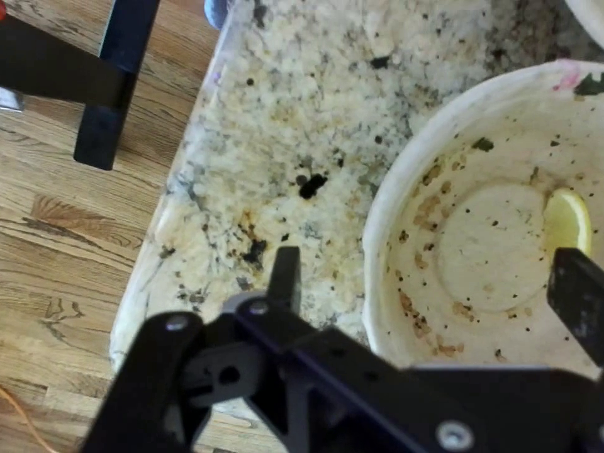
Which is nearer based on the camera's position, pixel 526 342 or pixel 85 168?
pixel 526 342

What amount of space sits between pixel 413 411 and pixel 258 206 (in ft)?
0.652

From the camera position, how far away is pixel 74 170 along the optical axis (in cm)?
115.4

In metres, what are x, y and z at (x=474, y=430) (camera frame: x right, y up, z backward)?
(0.026, -0.031, -0.068)

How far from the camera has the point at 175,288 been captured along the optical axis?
26.6cm

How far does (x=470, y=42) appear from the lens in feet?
0.838

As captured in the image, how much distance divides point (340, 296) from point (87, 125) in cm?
96.1

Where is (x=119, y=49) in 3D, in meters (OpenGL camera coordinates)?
(-0.385, 0.378, -1.023)

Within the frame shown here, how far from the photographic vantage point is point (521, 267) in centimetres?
27.3

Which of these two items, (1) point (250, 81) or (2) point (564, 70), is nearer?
(2) point (564, 70)

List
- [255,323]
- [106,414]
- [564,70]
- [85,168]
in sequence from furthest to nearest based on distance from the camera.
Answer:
[85,168] → [564,70] → [255,323] → [106,414]

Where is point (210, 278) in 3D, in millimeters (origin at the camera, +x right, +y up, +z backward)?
(-51, -30, -267)

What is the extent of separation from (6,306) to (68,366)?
0.211 meters

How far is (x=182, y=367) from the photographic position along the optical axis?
0.323ft

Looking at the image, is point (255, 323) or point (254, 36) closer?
point (255, 323)

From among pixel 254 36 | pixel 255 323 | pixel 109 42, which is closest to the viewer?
pixel 255 323

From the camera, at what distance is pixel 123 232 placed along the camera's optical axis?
1.196m

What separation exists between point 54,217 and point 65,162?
138mm

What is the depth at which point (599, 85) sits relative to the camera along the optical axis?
0.199m

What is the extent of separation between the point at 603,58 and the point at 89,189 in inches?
44.77

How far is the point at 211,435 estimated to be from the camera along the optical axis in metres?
1.334

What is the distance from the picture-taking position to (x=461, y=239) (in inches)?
10.52

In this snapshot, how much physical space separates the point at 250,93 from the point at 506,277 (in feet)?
0.608
